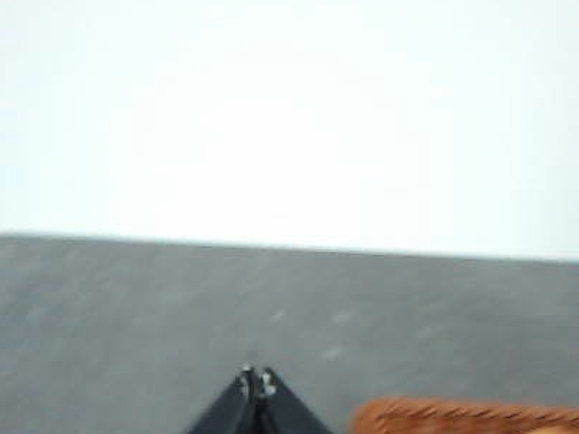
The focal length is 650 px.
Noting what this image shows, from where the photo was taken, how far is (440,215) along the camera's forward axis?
0.827 metres

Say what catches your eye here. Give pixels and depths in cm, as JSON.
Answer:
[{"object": "basket", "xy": [417, 427], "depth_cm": 42.1}]

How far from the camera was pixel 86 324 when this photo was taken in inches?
23.84

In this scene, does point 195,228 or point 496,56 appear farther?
point 195,228

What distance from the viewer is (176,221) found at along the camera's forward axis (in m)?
0.803

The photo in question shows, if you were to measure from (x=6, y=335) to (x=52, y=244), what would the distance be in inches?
9.26

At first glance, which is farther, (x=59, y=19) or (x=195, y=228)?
(x=195, y=228)

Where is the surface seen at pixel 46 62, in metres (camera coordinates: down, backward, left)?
(-0.170, -0.717, 0.267)

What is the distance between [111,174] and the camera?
2.537 feet

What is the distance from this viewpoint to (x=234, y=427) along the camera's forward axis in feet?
0.332

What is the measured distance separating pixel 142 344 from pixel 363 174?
1.162 feet

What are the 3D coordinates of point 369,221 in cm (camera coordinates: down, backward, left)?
(0.6, -82.3, -10.0)

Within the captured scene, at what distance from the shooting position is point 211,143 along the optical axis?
0.768m

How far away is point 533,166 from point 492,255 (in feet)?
0.414

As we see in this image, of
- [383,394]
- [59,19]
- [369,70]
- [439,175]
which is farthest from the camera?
[439,175]

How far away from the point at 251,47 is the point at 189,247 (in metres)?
0.255

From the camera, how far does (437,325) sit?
668mm

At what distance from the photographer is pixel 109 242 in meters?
0.812
